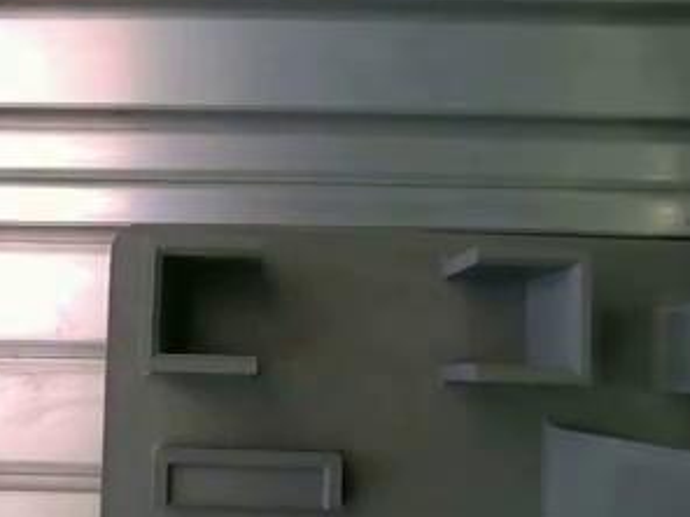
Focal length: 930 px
How far away from the viewer does the grey fixture plate near (439, 441) sit?
[a] 135.9 cm
[b] 30.2 cm
[c] 82.3 cm
[d] 49.8 cm
[b]
Need depth of the point at (390, 175) from the camera.
[a] 57.4 cm
[b] 31.6 cm
[b]
From the camera, how far is the point at (402, 154)?
[a] 15.7 cm
[b] 64.3 cm
[c] 31.8 cm
[d] 130.3 cm
[c]
What's the camera's distance to the point at (117, 38)?
[a] 14.6 cm
[b] 30.9 cm
[c] 21.2 cm
[b]
How far is the point at (264, 52) from where the picture was taken?
[a] 31.5 cm
[b] 54.3 cm
[a]
